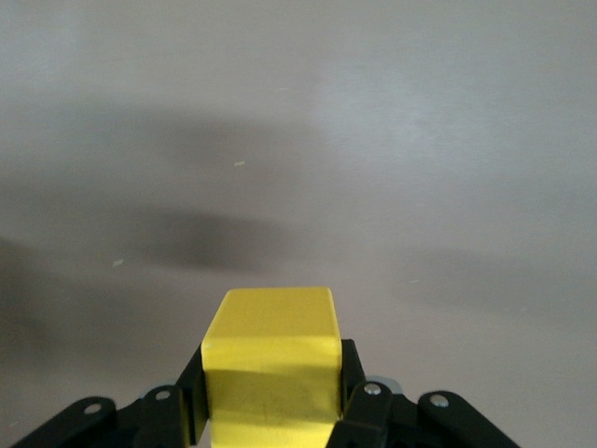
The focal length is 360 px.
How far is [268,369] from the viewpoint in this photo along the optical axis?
13.0 cm

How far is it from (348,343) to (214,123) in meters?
0.23

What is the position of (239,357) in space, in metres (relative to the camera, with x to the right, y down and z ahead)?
(-0.022, 0.047, 0.129)

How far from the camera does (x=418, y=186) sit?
0.32 metres

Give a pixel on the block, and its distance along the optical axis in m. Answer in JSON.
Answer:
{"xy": [271, 358], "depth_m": 0.129}

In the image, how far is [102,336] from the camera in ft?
1.21

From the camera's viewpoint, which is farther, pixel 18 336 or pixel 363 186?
pixel 18 336

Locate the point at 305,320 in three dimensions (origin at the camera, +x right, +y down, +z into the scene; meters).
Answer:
(0.002, 0.038, 0.142)

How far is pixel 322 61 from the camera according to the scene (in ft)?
0.98

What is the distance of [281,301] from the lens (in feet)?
0.52

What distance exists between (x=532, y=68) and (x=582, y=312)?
0.783 feet

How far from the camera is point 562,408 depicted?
38.2cm

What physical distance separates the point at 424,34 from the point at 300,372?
0.926 ft

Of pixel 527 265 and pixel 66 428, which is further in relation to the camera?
pixel 527 265

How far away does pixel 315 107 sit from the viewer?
307mm

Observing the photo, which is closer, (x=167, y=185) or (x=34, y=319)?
(x=167, y=185)

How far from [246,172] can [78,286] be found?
205 millimetres

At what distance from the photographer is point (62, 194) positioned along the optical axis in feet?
1.08
